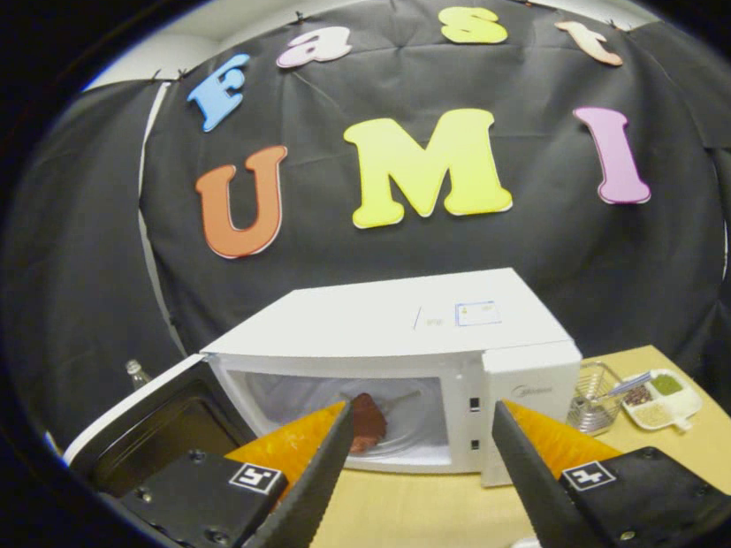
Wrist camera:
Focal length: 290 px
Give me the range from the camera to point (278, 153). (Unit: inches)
26.7 inches.
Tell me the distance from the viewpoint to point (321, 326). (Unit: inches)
13.2 inches.
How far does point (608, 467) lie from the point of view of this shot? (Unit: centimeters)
4.3 centimeters.
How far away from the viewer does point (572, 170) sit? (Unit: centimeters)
49.1 centimeters.
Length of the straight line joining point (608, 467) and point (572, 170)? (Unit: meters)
0.695 meters.
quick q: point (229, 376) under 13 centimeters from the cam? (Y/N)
N.
